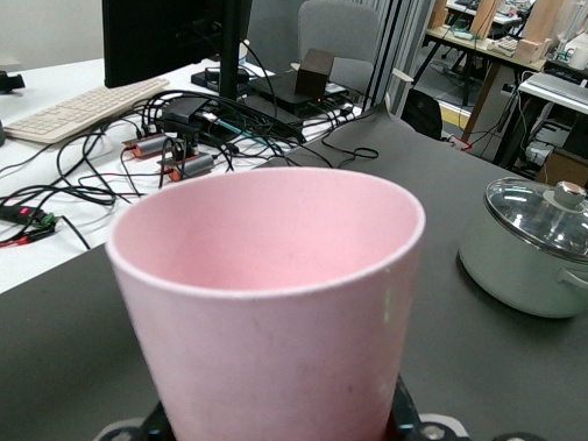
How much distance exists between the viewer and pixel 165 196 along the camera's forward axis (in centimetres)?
12.4

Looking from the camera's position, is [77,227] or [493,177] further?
[493,177]

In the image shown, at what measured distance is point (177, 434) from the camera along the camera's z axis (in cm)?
10.5

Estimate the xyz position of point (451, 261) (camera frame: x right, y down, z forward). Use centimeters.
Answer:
(28.6, 7.4, 80.3)

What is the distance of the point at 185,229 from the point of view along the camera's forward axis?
12.9 cm

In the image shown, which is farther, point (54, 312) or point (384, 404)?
point (54, 312)

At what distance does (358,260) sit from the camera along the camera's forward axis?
5.00 inches

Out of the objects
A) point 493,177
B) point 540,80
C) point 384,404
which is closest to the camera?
point 384,404

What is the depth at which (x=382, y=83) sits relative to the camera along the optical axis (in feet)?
4.177

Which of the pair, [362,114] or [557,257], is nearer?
[557,257]

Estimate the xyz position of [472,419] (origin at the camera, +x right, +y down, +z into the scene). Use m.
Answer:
(0.223, 0.249, 0.541)

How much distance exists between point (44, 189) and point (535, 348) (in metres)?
0.843

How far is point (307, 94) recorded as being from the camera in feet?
4.033

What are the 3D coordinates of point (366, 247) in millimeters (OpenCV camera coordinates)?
(20, 7, 124)

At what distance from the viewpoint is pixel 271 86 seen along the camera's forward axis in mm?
1210

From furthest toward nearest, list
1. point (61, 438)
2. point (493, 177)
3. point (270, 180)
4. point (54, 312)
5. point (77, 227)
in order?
point (493, 177) > point (77, 227) > point (54, 312) > point (61, 438) > point (270, 180)

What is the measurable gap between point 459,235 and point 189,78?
2.938ft

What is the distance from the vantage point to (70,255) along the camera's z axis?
0.683 metres

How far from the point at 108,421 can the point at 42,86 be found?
94.4 centimetres

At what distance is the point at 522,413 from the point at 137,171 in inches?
30.18

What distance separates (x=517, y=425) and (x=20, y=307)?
0.650 meters

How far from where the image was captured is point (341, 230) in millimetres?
130

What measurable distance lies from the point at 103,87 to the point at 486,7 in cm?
217.1
